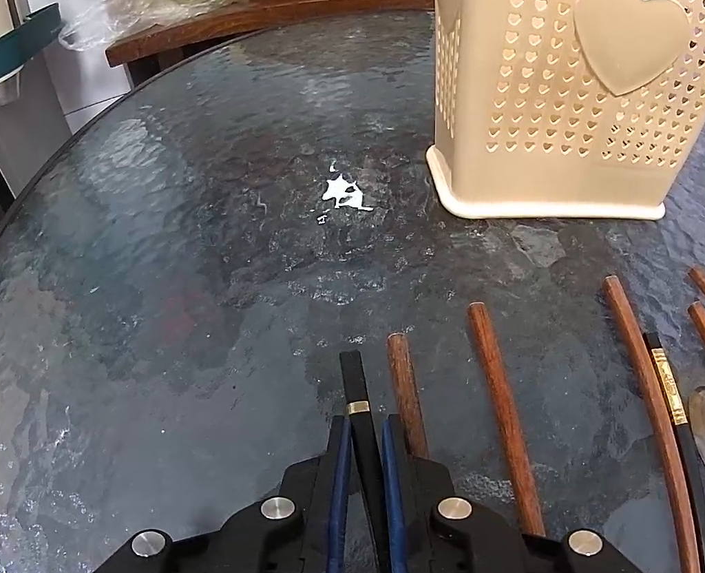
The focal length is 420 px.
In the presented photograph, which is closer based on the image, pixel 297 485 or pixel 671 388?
pixel 297 485

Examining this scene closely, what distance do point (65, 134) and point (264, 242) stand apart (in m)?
0.793

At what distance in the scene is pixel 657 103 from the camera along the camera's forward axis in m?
0.136

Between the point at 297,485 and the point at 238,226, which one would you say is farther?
the point at 238,226

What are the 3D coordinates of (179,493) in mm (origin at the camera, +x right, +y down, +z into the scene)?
(-57, 66, 117)

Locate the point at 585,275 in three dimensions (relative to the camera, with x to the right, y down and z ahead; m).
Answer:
(0.102, -0.006, 0.165)

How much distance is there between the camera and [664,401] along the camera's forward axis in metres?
0.118

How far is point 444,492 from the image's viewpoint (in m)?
0.080

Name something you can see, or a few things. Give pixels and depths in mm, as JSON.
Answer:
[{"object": "black chopstick", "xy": [354, 388], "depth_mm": 135}]

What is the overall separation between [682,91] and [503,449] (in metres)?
0.170

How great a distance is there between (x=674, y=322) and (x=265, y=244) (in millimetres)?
188

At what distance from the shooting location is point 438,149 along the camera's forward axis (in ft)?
0.698

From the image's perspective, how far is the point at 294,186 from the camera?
21.5 centimetres

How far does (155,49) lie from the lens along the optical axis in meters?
0.563

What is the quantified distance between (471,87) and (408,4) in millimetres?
551

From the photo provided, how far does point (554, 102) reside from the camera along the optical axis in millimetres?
145

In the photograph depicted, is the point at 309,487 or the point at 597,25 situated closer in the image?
the point at 309,487

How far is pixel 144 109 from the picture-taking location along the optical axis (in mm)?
314
